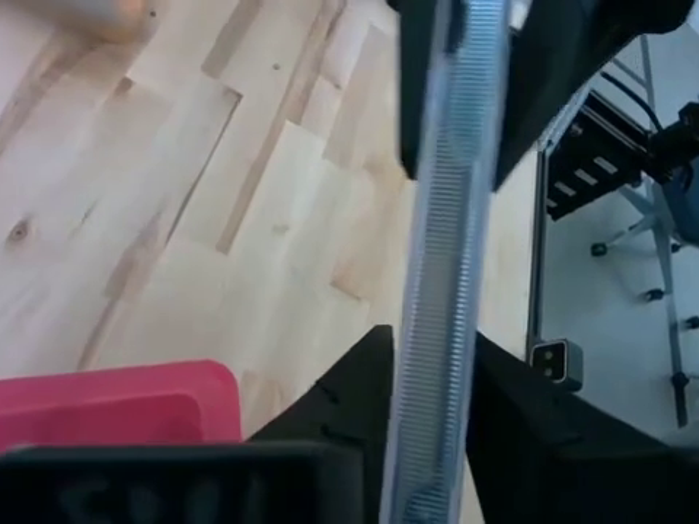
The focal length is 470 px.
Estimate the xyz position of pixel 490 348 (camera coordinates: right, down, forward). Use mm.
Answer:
(27, 17, 90)

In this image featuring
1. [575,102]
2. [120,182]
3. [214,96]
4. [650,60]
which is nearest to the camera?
[120,182]

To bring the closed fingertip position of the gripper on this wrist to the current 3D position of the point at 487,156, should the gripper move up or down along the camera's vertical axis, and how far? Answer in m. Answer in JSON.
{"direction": "up", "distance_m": 0.037}

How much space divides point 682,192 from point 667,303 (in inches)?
27.83

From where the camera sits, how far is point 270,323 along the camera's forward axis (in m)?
0.380

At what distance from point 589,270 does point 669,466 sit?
220.1 cm

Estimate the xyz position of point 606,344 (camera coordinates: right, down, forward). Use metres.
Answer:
(1.058, 0.339, 1.861)

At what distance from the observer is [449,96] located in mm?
76

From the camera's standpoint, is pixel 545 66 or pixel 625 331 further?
pixel 625 331

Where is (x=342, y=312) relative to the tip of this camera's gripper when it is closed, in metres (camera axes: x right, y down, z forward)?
(-0.023, 0.024, 0.304)

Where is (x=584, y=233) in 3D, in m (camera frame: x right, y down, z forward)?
(1.062, -0.128, 2.056)

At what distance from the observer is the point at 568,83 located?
10.4 cm

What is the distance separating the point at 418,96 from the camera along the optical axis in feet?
0.318

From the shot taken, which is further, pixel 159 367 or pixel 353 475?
pixel 159 367

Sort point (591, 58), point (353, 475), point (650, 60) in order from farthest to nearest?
point (650, 60) > point (591, 58) > point (353, 475)

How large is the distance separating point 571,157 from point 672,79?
10.178 feet

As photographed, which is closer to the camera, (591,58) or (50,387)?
(591,58)

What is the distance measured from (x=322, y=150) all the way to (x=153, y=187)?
0.160 metres

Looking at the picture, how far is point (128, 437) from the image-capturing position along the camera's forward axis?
308mm

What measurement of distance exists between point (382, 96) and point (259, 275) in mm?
262

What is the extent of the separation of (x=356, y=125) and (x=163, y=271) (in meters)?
0.248

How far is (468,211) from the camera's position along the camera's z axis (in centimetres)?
7.3

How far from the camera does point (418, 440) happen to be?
0.067 meters

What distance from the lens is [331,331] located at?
1.315 ft

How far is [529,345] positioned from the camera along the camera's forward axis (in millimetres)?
496

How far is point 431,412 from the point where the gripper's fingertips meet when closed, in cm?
4.1

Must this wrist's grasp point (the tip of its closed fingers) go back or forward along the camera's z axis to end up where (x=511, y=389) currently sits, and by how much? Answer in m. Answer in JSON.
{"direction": "back", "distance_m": 0.036}
